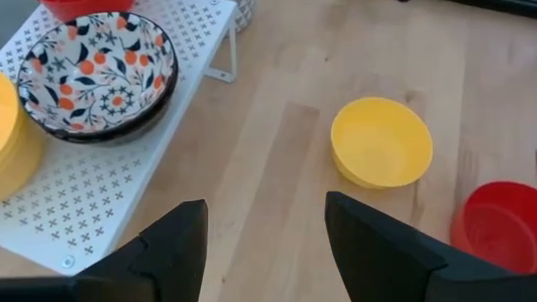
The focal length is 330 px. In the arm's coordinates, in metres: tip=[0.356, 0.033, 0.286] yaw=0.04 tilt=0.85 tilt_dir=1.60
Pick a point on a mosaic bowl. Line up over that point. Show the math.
Mosaic bowl: at (97, 74)
Where the gripper would land: (241, 289)
Offset right in the picture ~ -0.134 m
Offset up in the picture ~ 0.167 m
Picture right, in the arm's axes = (cos(yaw), sin(yaw)) = (cos(0.04), sin(0.04)) = (0.999, 0.040)
Picture up, in the arm's axes = (-sin(yaw), cos(yaw)) = (-0.040, 0.999)
Move = offset right * picture right + offset up * picture up = -0.134 * (0.999, 0.040) + 0.167 * (-0.040, 0.999) = (-0.141, 0.161) m
New position = tip + move = (0.356, 0.033) + (-0.141, 0.161) = (0.215, 0.194) m
Length of the move = sqrt((-0.141)**2 + 0.161**2) = 0.214 m
Lined up before moving (within 0.02 m)? 0.214 >= 0.02, so no
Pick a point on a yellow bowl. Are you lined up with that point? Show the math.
Yellow bowl: at (383, 142)
Where the gripper would land: (241, 289)
Offset right in the picture ~ 0.192 m
Offset up in the picture ~ 0.179 m
Picture right, in the arm's axes = (cos(yaw), sin(yaw)) = (cos(0.04), sin(0.04)) = (0.999, 0.040)
Picture up, in the arm's axes = (-sin(yaw), cos(yaw)) = (-0.040, 0.999)
Move = offset right * picture right + offset up * picture up = 0.192 * (0.999, 0.040) + 0.179 * (-0.040, 0.999) = (0.185, 0.187) m
New position = tip + move = (0.356, 0.033) + (0.185, 0.187) = (0.541, 0.220) m
Length of the move = sqrt(0.185**2 + 0.187**2) = 0.263 m
Lined up (within 0.02 m)? 0.263 >= 0.02, so no
